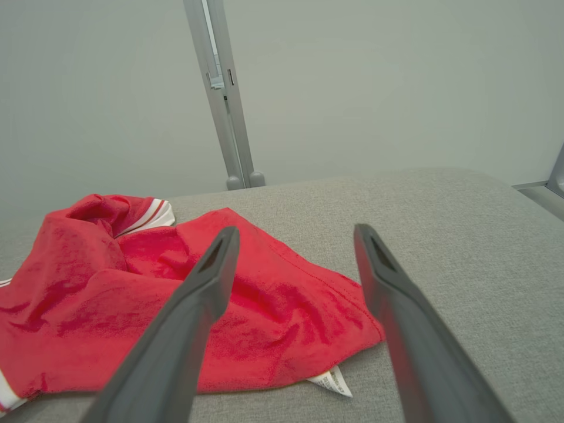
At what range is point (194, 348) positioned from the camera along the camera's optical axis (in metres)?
0.069

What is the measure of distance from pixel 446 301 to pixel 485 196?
0.668 ft

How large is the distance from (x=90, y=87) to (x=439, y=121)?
0.733 metres

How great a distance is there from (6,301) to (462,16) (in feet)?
2.575

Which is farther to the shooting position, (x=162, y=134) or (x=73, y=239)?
(x=162, y=134)

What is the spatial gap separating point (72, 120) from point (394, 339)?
29.44 inches

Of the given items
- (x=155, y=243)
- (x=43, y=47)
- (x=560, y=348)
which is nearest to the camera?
(x=560, y=348)

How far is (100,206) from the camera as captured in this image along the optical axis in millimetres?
306

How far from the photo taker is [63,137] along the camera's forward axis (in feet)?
2.044

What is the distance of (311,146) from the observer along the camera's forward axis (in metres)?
0.654

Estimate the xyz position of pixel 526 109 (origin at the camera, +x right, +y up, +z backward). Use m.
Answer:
(0.538, 0.225, -0.611)

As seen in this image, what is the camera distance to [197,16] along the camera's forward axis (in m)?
0.507

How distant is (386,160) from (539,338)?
511mm

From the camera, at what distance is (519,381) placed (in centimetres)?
19.2

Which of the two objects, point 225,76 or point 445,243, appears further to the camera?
point 225,76

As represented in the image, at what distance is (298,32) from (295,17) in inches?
0.95

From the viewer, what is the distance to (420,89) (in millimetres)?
588

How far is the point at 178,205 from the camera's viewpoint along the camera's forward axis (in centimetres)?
42.9

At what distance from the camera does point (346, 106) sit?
60.6cm

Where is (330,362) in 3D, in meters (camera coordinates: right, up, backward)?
(0.035, -0.108, -0.204)

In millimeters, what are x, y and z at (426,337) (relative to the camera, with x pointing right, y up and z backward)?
(34, -29, -66)

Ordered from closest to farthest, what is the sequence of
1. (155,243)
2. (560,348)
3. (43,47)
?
(560,348) → (155,243) → (43,47)

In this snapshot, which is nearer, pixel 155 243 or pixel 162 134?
pixel 155 243
